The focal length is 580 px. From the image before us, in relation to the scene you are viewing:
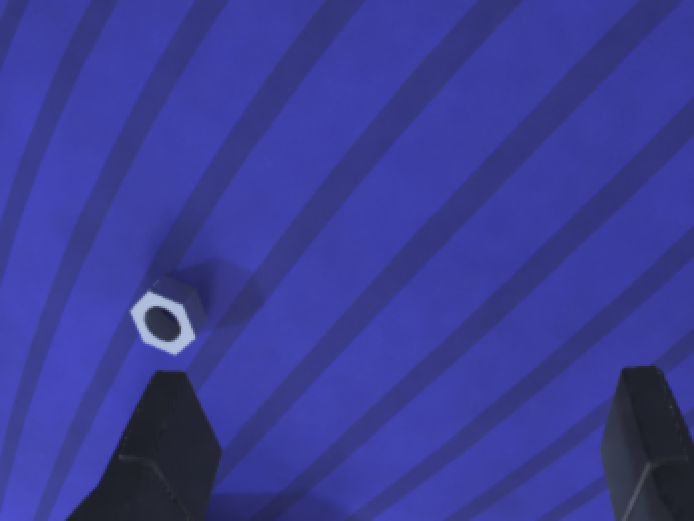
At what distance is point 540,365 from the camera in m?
0.162

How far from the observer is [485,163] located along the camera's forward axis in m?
0.138

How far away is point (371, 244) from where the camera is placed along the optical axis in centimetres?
15.3

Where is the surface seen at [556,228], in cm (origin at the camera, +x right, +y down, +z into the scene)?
(5.4, -0.8, 14.2)

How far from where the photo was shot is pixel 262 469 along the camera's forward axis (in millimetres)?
204

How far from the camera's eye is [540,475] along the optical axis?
0.603 feet

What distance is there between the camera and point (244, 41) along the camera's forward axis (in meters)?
0.134

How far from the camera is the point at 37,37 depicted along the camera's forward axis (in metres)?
0.143

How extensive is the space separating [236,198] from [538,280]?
8.5 centimetres

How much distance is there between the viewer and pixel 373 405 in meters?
0.179

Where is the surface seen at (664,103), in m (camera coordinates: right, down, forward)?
(0.076, -0.039, 0.121)
